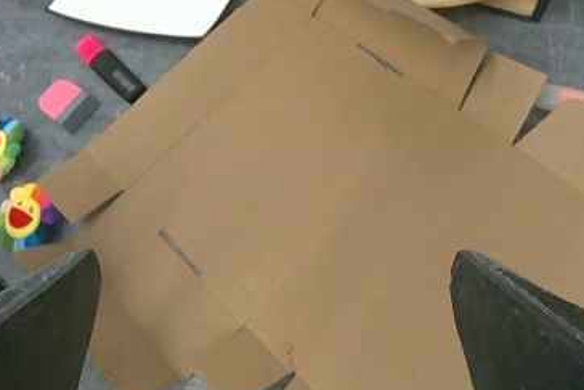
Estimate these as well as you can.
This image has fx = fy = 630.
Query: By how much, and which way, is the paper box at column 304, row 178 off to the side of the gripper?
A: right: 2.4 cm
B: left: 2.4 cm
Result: A
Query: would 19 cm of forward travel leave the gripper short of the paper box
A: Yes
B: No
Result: A
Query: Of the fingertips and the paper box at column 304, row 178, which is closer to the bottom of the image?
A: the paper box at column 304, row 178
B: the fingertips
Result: B
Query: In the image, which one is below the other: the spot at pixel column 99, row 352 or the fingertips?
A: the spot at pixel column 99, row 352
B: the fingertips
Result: A
